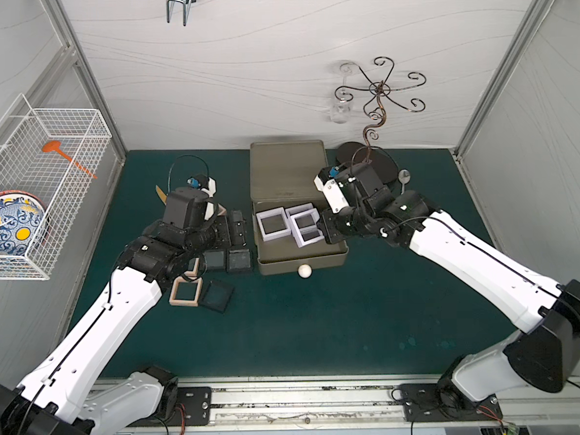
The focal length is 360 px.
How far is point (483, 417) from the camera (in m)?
0.733
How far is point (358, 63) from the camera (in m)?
0.997
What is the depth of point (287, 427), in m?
0.731
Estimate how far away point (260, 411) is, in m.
0.745
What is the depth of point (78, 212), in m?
0.693
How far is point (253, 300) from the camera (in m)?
0.898
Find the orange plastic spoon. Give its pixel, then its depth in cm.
(52, 146), 80.0 cm
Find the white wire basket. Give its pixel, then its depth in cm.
(13, 209), 63.3 cm
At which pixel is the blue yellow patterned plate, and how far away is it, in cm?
(5, 222), 63.4 cm
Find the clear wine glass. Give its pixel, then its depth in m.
(344, 69), 0.974 m
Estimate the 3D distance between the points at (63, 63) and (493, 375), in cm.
111.7
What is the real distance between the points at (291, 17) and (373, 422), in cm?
95.6
